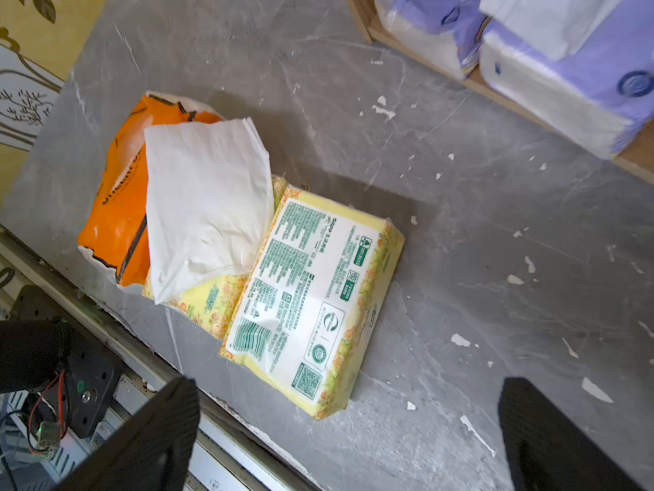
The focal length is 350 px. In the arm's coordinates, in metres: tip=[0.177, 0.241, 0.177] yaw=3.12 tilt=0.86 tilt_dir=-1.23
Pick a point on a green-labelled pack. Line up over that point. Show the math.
Green-labelled pack: pixel (314, 298)
Where the gripper would land: (439, 352)
Offset right in the image ≈ -0.071 m
Offset up in the image ≈ 0.031 m
Image right, in the arm's axes = (cos(yaw), sin(yaw)) = (cos(3.12), sin(3.12)) = (-1.000, 0.022)
Image up, in the arm's axes = (-sin(yaw), cos(yaw)) = (-0.022, -1.000)
Move = offset right * image right + offset up * image up = -0.071 * (-1.000, 0.022) + 0.031 * (-0.022, -1.000) = (0.070, -0.033) m
Goal = tip + move = (0.177, 0.241) + (0.070, -0.033) = (0.247, 0.208) m
Length of the move = sqrt(0.070^2 + (-0.033)^2) = 0.077 m
Lined up before moving (within 0.02 m)? 0.077 >= 0.02, so no
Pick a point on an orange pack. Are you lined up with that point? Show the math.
Orange pack: pixel (118, 195)
Where the gripper would land: (439, 352)
Offset right in the image ≈ -0.243 m
Offset up in the image ≈ 0.111 m
Image right, in the arm's axes = (cos(yaw), sin(yaw)) = (cos(3.12), sin(3.12)) = (-1.000, 0.022)
Image up, in the arm's axes = (-sin(yaw), cos(yaw)) = (-0.022, -1.000)
Move = offset right * image right + offset up * image up = -0.243 * (-1.000, 0.022) + 0.111 * (-0.022, -1.000) = (0.241, -0.116) m
Goal = tip + move = (0.177, 0.241) + (0.241, -0.116) = (0.418, 0.125) m
Length of the move = sqrt(0.241^2 + (-0.116)^2) = 0.267 m
Lined up (within 0.02 m)? 0.267 >= 0.02, so no
